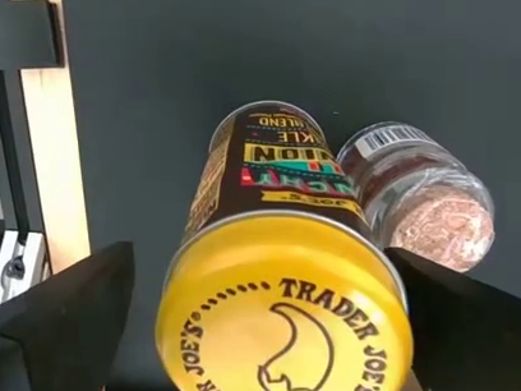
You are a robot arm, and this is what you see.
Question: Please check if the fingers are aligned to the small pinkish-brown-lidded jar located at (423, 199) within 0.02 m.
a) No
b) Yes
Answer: a

